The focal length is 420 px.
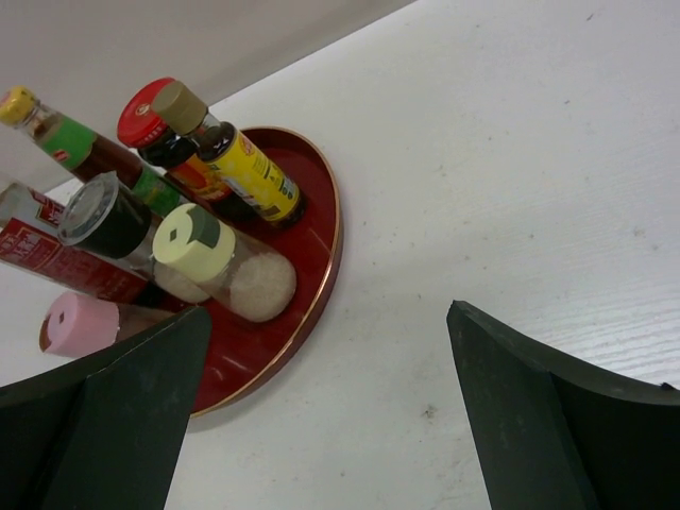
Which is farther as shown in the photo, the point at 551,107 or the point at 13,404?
the point at 551,107

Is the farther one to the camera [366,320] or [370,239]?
[370,239]

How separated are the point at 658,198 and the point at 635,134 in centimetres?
5.3

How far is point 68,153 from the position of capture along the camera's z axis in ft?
1.140

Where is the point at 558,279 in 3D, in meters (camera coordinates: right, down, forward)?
(0.138, 0.014, 0.266)

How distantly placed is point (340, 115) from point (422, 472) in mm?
334

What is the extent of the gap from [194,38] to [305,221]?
0.314 metres

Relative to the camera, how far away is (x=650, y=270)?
0.245 meters

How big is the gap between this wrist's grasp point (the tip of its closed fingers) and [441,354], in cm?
15.5

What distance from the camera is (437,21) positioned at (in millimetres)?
427

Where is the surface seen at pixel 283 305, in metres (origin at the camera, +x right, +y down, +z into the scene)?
(-0.048, 0.038, 0.340)

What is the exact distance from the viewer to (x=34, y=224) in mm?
321

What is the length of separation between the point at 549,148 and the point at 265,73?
1.289 feet

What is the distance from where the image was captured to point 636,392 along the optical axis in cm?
6.9

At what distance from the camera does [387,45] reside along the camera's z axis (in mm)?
448

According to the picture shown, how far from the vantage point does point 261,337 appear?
0.346 metres

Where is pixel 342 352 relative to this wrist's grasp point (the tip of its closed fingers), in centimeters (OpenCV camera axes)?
(0.6, 5.1, 16.4)

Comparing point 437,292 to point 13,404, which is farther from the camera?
point 437,292

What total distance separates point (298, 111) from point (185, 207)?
8.91 inches

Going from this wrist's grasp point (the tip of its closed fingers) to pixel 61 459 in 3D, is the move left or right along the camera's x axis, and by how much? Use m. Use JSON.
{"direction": "left", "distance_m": 0.043}

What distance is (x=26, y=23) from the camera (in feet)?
1.601

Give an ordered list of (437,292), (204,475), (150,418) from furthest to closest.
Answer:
1. (204,475)
2. (437,292)
3. (150,418)

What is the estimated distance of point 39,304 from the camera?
54.2cm

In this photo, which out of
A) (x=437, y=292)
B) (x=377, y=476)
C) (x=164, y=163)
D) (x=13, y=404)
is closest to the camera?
(x=13, y=404)

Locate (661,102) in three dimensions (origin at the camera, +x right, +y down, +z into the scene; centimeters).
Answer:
(22.1, -10.8, 28.5)

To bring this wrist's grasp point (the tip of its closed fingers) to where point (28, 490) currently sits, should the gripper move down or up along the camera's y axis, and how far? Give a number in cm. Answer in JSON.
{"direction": "down", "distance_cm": 1.8}

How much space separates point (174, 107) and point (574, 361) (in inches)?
10.84
